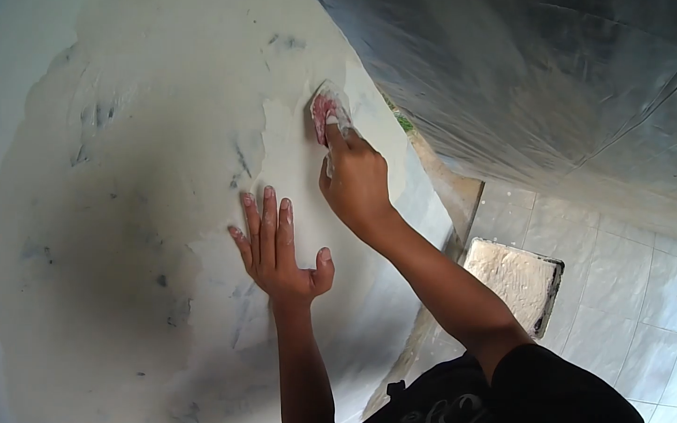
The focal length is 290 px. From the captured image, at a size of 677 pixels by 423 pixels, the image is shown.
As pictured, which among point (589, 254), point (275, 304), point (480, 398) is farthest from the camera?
point (589, 254)

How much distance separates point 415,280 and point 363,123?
254 millimetres

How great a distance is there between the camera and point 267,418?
0.45 meters

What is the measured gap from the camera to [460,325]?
12.95 inches

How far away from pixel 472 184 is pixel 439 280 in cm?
138.2

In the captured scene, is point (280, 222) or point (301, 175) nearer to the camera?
point (280, 222)

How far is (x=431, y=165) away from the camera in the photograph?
169.1 cm

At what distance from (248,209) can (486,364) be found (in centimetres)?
33.7

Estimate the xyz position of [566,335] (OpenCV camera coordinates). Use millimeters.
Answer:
(1074, 607, 962)

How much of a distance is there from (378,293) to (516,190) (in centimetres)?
114.5

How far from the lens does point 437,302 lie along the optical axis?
0.34m

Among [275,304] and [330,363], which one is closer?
[275,304]

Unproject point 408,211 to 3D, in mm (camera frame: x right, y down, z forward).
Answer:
(166, 1, 667)

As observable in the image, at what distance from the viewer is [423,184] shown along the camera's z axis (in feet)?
2.31

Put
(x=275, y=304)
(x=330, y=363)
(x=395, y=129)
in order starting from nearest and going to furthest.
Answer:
(x=275, y=304) → (x=395, y=129) → (x=330, y=363)

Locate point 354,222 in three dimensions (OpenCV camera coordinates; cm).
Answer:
(1.8, 1.2, 33.3)

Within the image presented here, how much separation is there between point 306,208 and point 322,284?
0.12 meters

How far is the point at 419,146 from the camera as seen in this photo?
1763 mm

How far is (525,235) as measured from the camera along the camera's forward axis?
48.53 inches

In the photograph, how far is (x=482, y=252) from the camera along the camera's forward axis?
0.93m

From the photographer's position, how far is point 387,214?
33.7cm

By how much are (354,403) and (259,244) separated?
80.4cm

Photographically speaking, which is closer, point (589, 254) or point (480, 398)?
point (480, 398)
